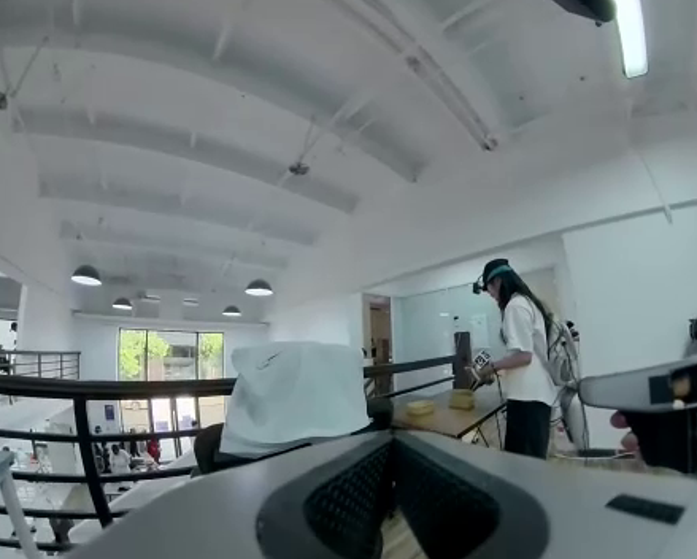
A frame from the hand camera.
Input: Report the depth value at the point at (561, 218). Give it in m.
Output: 1.854 m
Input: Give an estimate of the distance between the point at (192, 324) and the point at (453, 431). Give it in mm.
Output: 8180 mm
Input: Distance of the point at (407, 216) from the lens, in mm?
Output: 3655 mm
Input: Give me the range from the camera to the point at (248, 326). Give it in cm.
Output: 798.6 cm
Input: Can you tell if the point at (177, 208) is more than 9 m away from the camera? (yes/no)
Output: no
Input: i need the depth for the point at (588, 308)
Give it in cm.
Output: 160.2 cm
